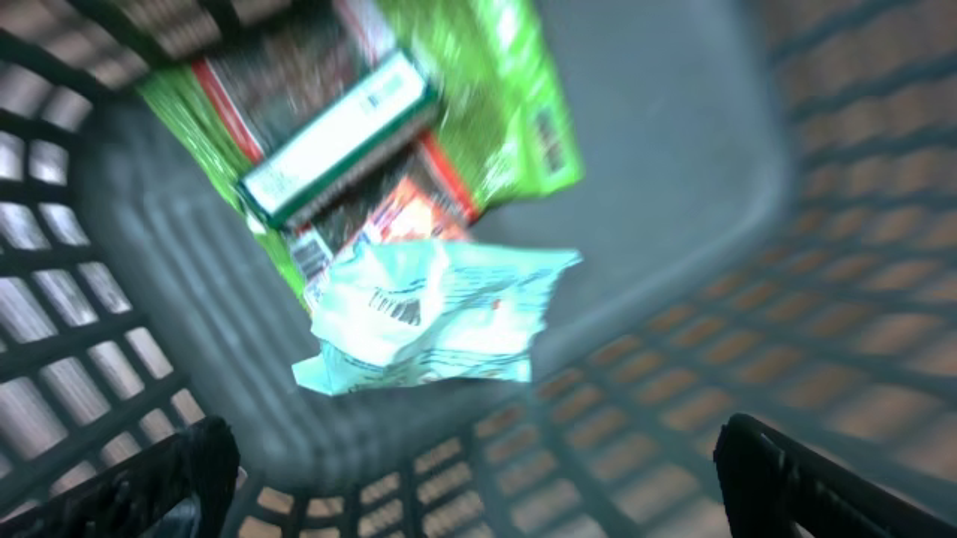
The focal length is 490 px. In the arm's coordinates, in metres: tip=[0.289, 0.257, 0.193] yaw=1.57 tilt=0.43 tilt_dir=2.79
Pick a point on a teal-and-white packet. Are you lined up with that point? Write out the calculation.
Teal-and-white packet: pixel (426, 313)
Spot straight below the gripper: (435, 331)
Gap right in the picture ≈ -0.004 m
Gap up in the picture ≈ 0.008 m
Picture right, in the arm's axes = (cos(yaw), sin(yaw)) = (cos(1.57), sin(1.57)) = (0.001, 1.000)
Picture up, in the arm's axes = (-sin(yaw), cos(yaw)) = (-1.000, 0.001)
Move = gap right * picture right + gap up * picture up = -0.004 * (0.001, 1.000) + 0.008 * (-1.000, 0.001) = (-0.008, -0.004) m
New position = tip + move = (0.289, 0.257) + (-0.008, -0.004) = (0.281, 0.253) m
Distance to move = sqrt((-0.008)^2 + (-0.004)^2) = 0.009 m
Lined up (within 0.02 m)? 0.009 < 0.02, so yes
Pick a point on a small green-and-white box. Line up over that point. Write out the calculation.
Small green-and-white box: pixel (337, 135)
Spot straight below the gripper: (435, 331)
Gap right in the picture ≈ -0.042 m
Gap up in the picture ≈ 0.083 m
Picture right, in the arm's axes = (cos(yaw), sin(yaw)) = (cos(1.57), sin(1.57)) = (0.001, 1.000)
Picture up, in the arm's axes = (-sin(yaw), cos(yaw)) = (-1.000, 0.001)
Move = gap right * picture right + gap up * picture up = -0.042 * (0.001, 1.000) + 0.083 * (-1.000, 0.001) = (-0.083, -0.042) m
New position = tip + move = (0.289, 0.257) + (-0.083, -0.042) = (0.206, 0.215) m
Distance to move = sqrt((-0.083)^2 + (-0.042)^2) = 0.093 m
Already lined up (within 0.02 m)? 0.093 >= 0.02, so no
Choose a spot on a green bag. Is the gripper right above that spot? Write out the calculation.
Green bag: pixel (501, 103)
Spot straight below the gripper: (435, 331)
Gap right in the picture ≈ 0.034 m
Gap up in the picture ≈ 0.109 m
Picture right, in the arm's axes = (cos(yaw), sin(yaw)) = (cos(1.57), sin(1.57)) = (0.001, 1.000)
Picture up, in the arm's axes = (-sin(yaw), cos(yaw)) = (-1.000, 0.001)
Move = gap right * picture right + gap up * picture up = 0.034 * (0.001, 1.000) + 0.109 * (-1.000, 0.001) = (-0.109, 0.034) m
New position = tip + move = (0.289, 0.257) + (-0.109, 0.034) = (0.180, 0.291) m
Distance to move = sqrt((-0.109)^2 + 0.034^2) = 0.114 m
Lined up (within 0.02 m)? 0.114 >= 0.02, so no
